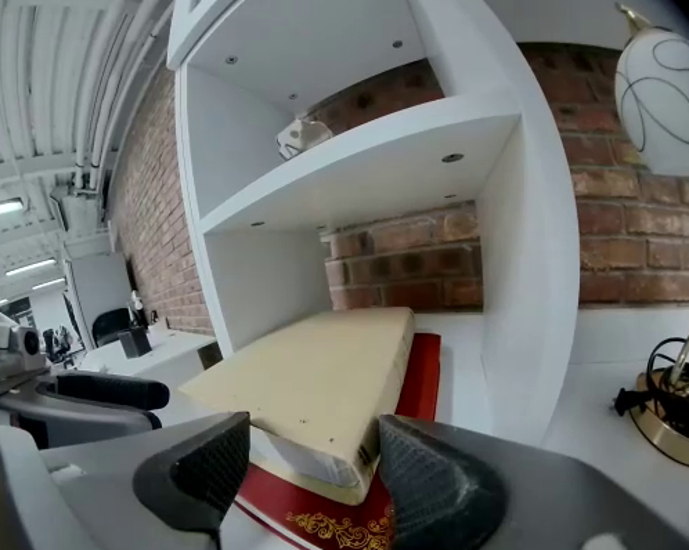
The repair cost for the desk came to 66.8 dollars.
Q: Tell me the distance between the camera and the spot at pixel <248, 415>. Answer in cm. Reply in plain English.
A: It's roughly 7.5 centimetres from the lens.
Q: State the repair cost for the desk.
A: The repair cost for the desk was 66.8 dollars.
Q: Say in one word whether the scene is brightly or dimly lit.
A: Brightly
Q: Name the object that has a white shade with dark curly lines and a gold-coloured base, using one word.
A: Lamp
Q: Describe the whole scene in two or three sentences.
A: A gripper with dark textured fingertips reaches toward a cream book lying on a red one with gold decoration, in front of a white shelving unit. Brick walls stand behind the shelves and along the left, where a white desk and ceiling lights are visible in the background. A lamp with a patterned white shade is on the right.
